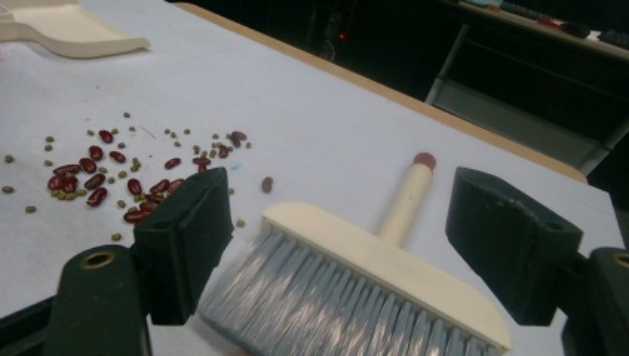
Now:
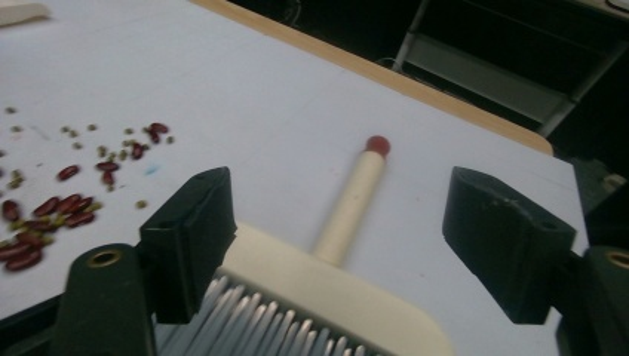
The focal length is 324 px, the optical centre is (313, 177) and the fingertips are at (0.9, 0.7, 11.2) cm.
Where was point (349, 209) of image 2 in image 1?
[405, 207]
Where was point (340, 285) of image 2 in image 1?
[404, 261]
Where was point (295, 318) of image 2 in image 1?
[366, 284]
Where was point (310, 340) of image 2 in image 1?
[380, 302]
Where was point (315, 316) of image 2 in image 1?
[384, 283]
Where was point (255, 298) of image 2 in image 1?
[332, 266]
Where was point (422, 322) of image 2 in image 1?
[477, 297]
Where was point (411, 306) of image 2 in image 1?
[467, 283]
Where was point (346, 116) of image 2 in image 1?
[394, 136]
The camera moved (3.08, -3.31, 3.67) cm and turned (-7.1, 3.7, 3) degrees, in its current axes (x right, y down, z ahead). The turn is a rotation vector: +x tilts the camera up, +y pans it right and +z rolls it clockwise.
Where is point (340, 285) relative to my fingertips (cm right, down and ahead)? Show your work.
Match in image 1: (404, 261)
Lens distortion: small
Corrected for the turn = (404, 261) rotated by (7.1, -3.7, -3) degrees = (383, 214)
Disparity in y = 214 - 285 = -71 px
Pixels from centre = 214 - 177 = 37 px
Depth = (focal length * move down - pixels from centre * move ahead) / disparity = (324 * (-3.31) - 37 * 3.67) / (-71) = (-1072.44 - 135.79) / (-71) = -1208.23 / (-71) = 17.0 cm
Right of the camera = (x - centre x) * depth / focal length = (340 - 313) * 17.0 / 324 = 1.4 cm
Down from the camera = (y - centre y) * depth / focal length = (285 - 177) * 17.0 / 324 = 5.7 cm
Offset = (right, down, depth) - fingertips = (1.4, 5.7, 17.0) - (0.9, 0.7, 11.2) = (0.5, 5.0, 5.8) cm
Between the fingers? no
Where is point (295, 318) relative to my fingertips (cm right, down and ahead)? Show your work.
Match in image 1: (366, 284)
Lens distortion: small
Corrected for the turn = (366, 284) rotated by (7.1, -3.7, -3) degrees = (348, 238)
Disparity in y = 238 - 318 = -80 px
Pixels from centre = 238 - 177 = 61 px
Depth = (focal length * move down - pixels from centre * move ahead) / disparity = (324 * (-3.31) - 61 * 3.67) / (-80) = (-1072.44 - 223.87) / (-80) = -1296.31 / (-80) = 16.2 cm
Right of the camera = (x - centre x) * depth / focal length = (295 - 313) * 16.2 / 324 = -0.9 cm
Down from the camera = (y - centre y) * depth / focal length = (318 - 177) * 16.2 / 324 = 7.0 cm
Offset = (right, down, depth) - fingertips = (-0.9, 7.0, 16.2) - (0.9, 0.7, 11.2) = (-1.8, 6.3, 5.0) cm
Between the fingers? no
